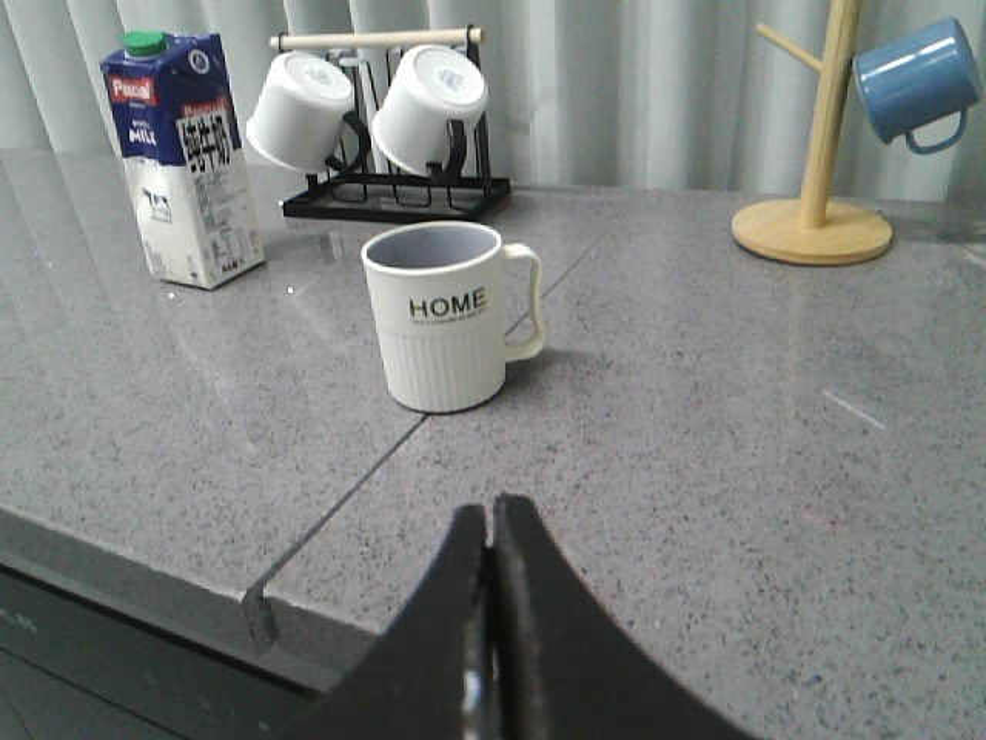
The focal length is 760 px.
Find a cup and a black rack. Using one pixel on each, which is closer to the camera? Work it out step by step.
Cup: pixel (436, 281), depth ≈ 41.3 cm
Black rack: pixel (395, 196), depth ≈ 80.7 cm
Comparison: 41.3 < 80.7
Closer: cup
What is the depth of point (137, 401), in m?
0.511
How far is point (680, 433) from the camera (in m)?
0.425
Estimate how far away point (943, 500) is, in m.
0.361
